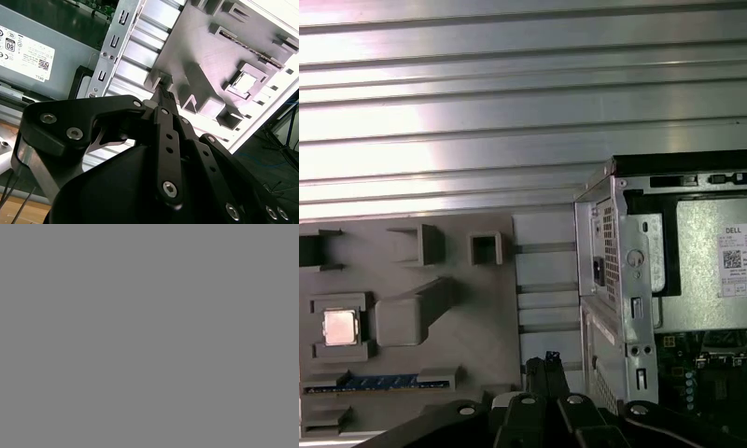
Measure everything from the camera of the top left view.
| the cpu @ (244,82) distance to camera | 0.35 meters |
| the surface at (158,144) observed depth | 0.09 meters |
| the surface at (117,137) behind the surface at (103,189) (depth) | 0.05 meters |
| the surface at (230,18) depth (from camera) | 0.31 meters |
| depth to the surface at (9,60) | 0.19 meters |
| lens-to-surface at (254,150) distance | 1.61 meters |
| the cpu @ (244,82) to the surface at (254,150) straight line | 1.52 meters |
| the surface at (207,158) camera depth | 0.09 meters |
